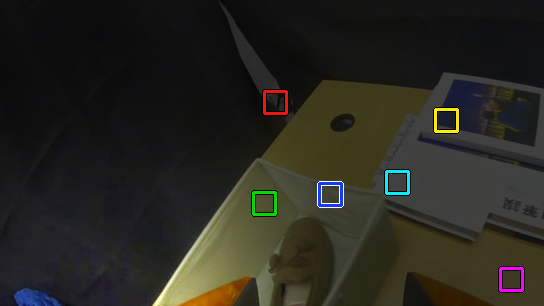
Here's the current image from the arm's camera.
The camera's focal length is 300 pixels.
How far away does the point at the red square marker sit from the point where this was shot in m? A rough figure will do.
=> 1.11
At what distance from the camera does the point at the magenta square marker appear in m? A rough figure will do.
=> 0.26
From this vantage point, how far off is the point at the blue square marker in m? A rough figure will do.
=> 0.34
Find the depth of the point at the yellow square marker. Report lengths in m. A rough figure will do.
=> 0.37
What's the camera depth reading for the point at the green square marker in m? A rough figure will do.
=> 0.42
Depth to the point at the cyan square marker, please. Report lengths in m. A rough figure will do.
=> 0.38
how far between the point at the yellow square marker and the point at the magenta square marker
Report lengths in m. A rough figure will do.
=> 0.28
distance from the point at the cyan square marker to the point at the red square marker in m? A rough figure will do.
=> 0.79
